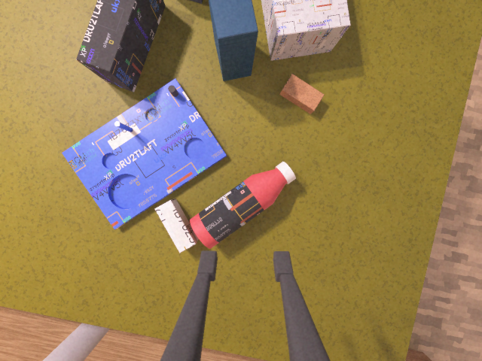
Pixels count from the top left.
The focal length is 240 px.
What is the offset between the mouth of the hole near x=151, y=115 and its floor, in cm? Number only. 0.4
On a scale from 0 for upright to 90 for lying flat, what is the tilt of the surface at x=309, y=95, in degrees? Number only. 90
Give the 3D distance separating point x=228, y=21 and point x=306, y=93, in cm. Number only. 14.8
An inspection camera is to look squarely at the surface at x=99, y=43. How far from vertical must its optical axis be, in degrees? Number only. 0
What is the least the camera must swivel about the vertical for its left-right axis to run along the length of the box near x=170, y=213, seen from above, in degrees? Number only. 61
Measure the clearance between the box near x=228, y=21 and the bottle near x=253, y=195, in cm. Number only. 13.6
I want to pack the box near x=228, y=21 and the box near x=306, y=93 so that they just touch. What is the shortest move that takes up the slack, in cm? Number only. 5.1
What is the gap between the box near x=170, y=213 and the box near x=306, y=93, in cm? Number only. 21.9
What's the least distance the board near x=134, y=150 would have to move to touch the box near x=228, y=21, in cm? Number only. 5.7
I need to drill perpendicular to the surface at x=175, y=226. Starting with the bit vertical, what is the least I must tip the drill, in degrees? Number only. 0
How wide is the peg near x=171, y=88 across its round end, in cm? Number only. 1.0
